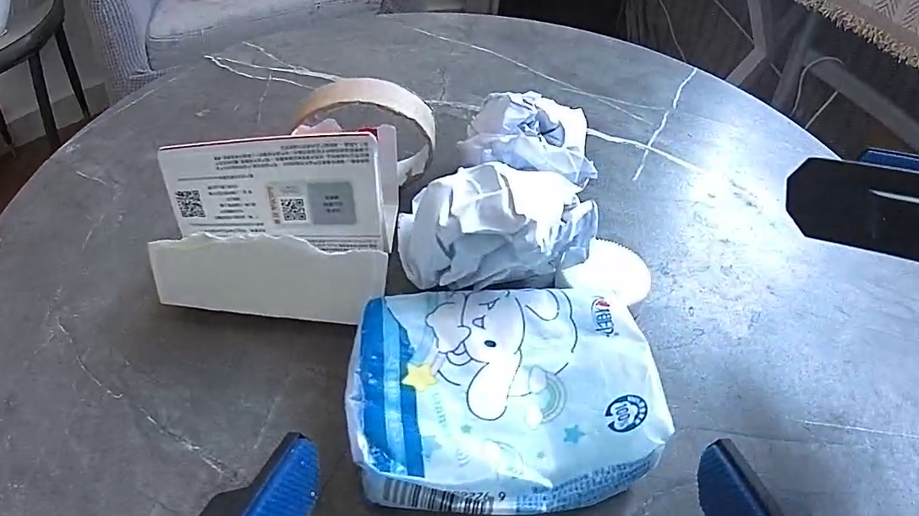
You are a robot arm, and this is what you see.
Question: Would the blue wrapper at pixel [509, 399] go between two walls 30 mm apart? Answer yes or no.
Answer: No

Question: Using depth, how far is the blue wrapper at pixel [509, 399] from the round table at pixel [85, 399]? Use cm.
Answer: Approx. 13.1 cm

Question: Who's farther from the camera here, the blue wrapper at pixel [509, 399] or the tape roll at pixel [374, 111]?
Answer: The tape roll

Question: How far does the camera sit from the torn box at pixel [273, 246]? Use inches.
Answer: Approx. 5.1 in

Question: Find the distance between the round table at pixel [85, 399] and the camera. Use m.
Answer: Approx. 0.120 m

